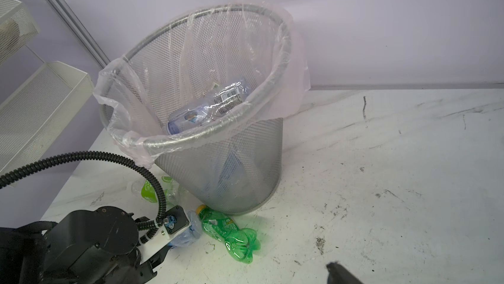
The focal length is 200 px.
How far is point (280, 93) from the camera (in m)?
0.206
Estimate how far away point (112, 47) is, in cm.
70.8
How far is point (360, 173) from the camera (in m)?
0.408
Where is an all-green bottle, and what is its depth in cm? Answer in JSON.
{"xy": [228, 233], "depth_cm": 36.8}
